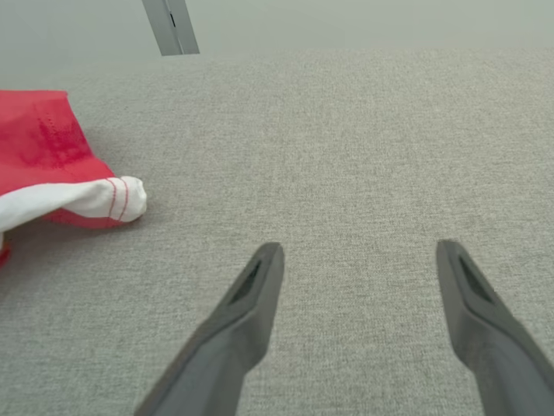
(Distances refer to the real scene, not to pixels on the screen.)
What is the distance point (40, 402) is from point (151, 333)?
4.9 cm

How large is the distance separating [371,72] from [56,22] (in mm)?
691

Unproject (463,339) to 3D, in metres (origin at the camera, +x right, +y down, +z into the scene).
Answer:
(0.040, 0.029, 0.077)

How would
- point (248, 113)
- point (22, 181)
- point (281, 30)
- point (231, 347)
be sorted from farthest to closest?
point (281, 30) > point (248, 113) > point (22, 181) > point (231, 347)

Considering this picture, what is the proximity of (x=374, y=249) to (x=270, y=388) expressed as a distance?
0.081m

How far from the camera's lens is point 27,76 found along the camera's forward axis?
1.440 feet

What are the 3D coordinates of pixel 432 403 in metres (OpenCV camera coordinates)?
(0.060, 0.077, 0.139)

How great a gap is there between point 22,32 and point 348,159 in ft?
2.667

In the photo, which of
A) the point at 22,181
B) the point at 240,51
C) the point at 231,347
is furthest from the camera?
the point at 240,51

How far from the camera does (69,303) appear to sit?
0.646 ft

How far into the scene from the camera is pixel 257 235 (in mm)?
208

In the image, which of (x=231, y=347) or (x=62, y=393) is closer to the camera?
(x=231, y=347)

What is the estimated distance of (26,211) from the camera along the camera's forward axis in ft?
0.631

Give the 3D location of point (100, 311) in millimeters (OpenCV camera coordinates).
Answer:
(-81, 48, 191)

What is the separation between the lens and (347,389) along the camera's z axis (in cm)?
14.9

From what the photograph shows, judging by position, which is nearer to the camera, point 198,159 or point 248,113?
point 198,159

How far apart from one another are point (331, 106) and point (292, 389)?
0.214 metres

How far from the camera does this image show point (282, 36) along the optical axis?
2.485 ft

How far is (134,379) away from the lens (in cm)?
16.7

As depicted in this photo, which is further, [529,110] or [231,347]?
[529,110]

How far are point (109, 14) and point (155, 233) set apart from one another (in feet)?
2.291

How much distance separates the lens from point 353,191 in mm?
223

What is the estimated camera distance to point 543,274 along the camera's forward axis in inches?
6.52
